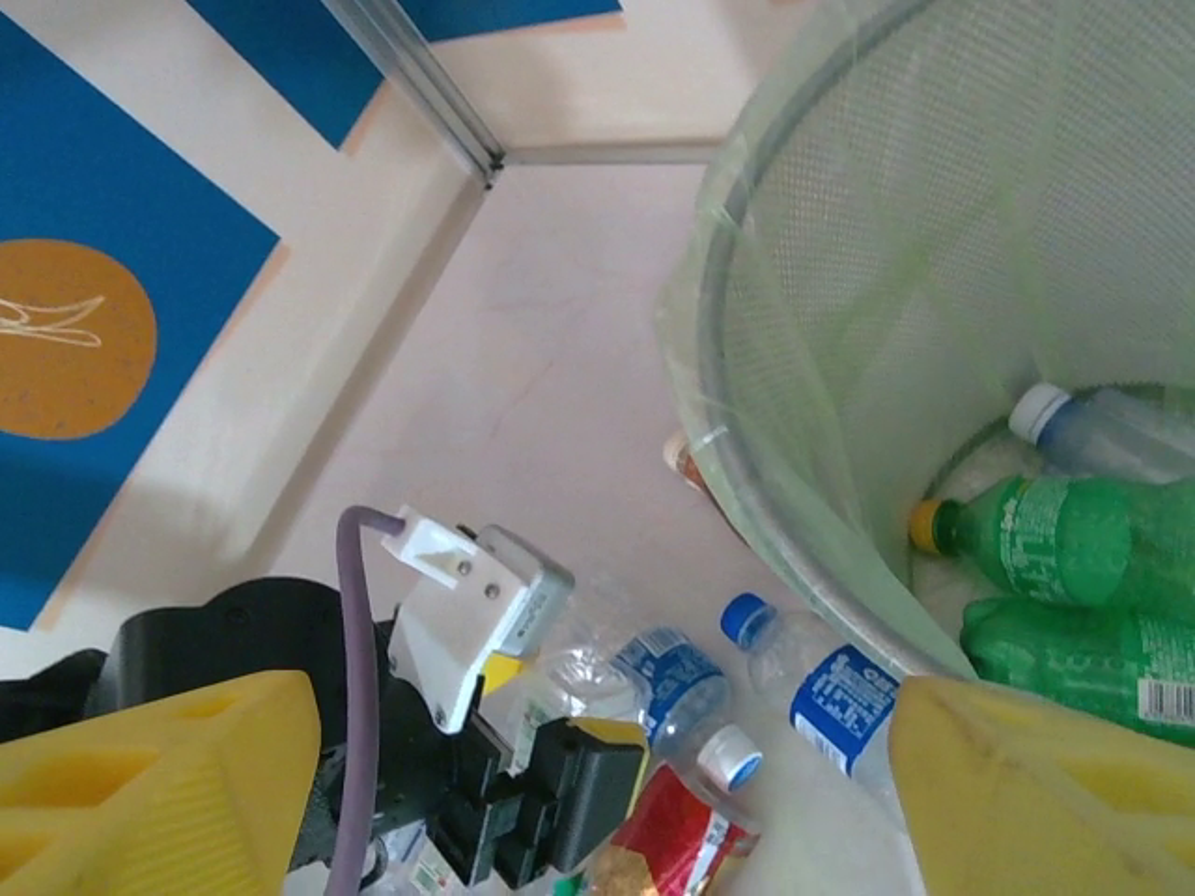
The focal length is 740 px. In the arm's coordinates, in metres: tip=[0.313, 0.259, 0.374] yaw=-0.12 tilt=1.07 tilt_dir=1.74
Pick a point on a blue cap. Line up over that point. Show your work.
Blue cap: pixel (749, 611)
Where the gripper would land: (920, 838)
Offset right in the picture ≈ -0.066 m
Offset up in the picture ≈ 0.117 m
Picture right, in the arm's axes = (cos(yaw), sin(yaw)) = (cos(-0.12), sin(-0.12)) = (0.993, -0.120)
Picture up, in the arm's axes = (-sin(yaw), cos(yaw)) = (0.120, 0.993)
Move = offset right * picture right + offset up * picture up = -0.066 * (0.993, -0.120) + 0.117 * (0.120, 0.993) = (-0.051, 0.124) m
New position = tip + move = (0.313, 0.259) + (-0.051, 0.124) = (0.262, 0.383) m
Length of the move = sqrt((-0.051)^2 + 0.124^2) = 0.134 m
Lined up to begin with (within 0.02 m)? 0.134 >= 0.02, so no
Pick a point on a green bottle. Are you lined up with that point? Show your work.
Green bottle: pixel (1080, 542)
Where the gripper would land: (920, 838)
Offset right in the picture ≈ 0.099 m
Offset up in the picture ≈ 0.114 m
Picture right, in the arm's axes = (cos(yaw), sin(yaw)) = (cos(-0.12), sin(-0.12)) = (0.993, -0.120)
Picture up, in the arm's axes = (-sin(yaw), cos(yaw)) = (0.120, 0.993)
Move = offset right * picture right + offset up * picture up = 0.099 * (0.993, -0.120) + 0.114 * (0.120, 0.993) = (0.112, 0.101) m
New position = tip + move = (0.313, 0.259) + (0.112, 0.101) = (0.425, 0.360) m
Length of the move = sqrt(0.112^2 + 0.101^2) = 0.151 m
Lined up (within 0.02 m)? 0.151 >= 0.02, so no
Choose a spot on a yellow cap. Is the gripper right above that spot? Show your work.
Yellow cap: pixel (923, 514)
Where the gripper would land: (920, 838)
Offset right in the picture ≈ 0.036 m
Offset up in the picture ≈ 0.159 m
Picture right, in the arm's axes = (cos(yaw), sin(yaw)) = (cos(-0.12), sin(-0.12)) = (0.993, -0.120)
Picture up, in the arm's axes = (-sin(yaw), cos(yaw)) = (0.120, 0.993)
Move = offset right * picture right + offset up * picture up = 0.036 * (0.993, -0.120) + 0.159 * (0.120, 0.993) = (0.055, 0.154) m
New position = tip + move = (0.313, 0.259) + (0.055, 0.154) = (0.368, 0.413) m
Length of the move = sqrt(0.055^2 + 0.154^2) = 0.164 m
Lined up (within 0.02 m)? 0.164 >= 0.02, so no
